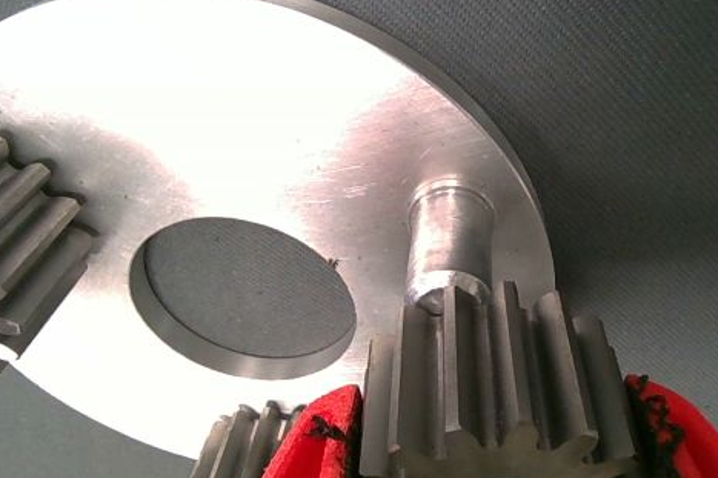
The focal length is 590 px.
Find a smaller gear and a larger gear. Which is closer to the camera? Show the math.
Smaller gear: pixel (242, 443), depth ≈ 14.4 cm
Larger gear: pixel (498, 455), depth ≈ 7.5 cm
Compare the depths: 7.5 < 14.4
Closer: larger gear
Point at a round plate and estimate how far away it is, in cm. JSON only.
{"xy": [177, 100], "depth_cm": 9.8}
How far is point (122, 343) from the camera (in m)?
0.137
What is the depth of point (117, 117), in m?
0.100
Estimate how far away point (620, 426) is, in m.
0.078
